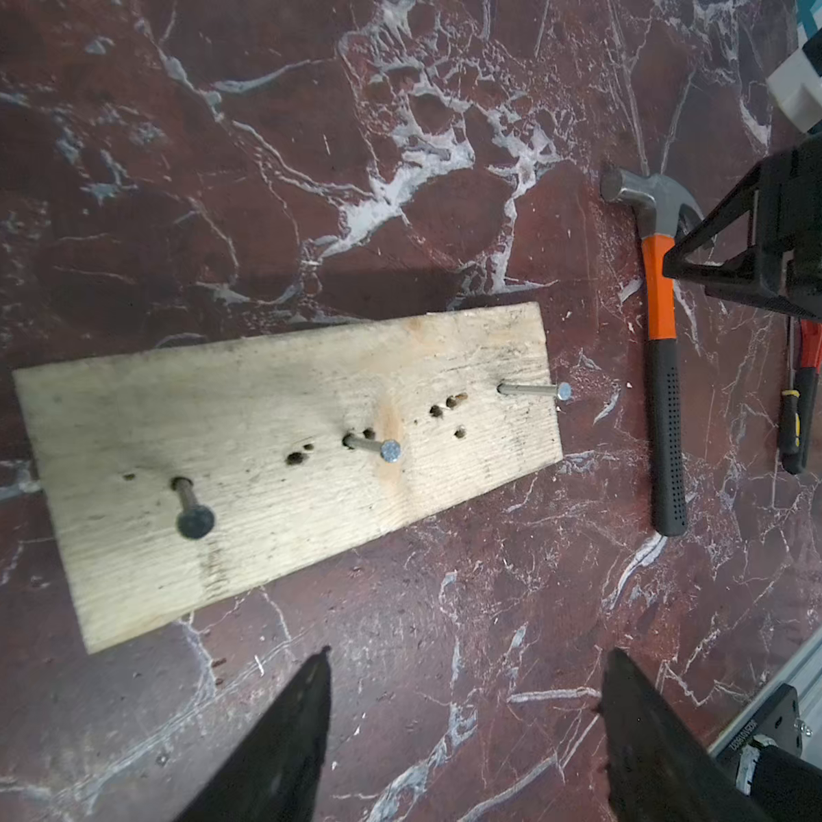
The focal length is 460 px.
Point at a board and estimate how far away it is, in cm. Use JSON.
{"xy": [272, 463], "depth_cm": 16.3}
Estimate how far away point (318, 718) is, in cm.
8.6
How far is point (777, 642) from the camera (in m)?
0.463
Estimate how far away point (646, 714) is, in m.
0.075
